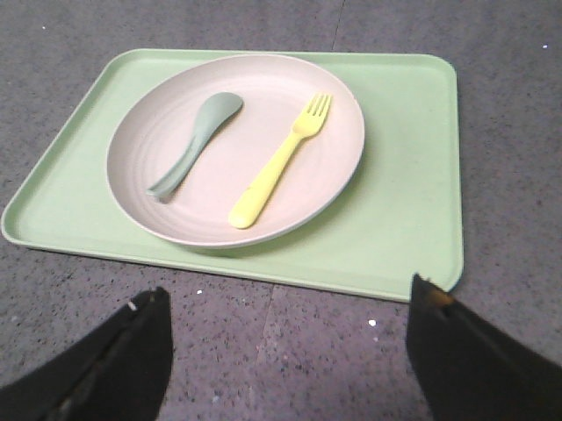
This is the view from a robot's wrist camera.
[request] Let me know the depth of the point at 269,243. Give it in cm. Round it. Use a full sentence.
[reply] The point at 269,243 has a depth from the camera of 34 cm.
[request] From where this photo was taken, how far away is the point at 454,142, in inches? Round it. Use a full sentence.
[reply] From where the picture was taken, the point at 454,142 is about 14 in away.
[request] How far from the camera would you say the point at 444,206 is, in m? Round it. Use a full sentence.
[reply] Seen from the camera, the point at 444,206 lies at a depth of 0.34 m.
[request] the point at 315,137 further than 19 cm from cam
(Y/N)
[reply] Y.
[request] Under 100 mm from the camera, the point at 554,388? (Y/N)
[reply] Y.
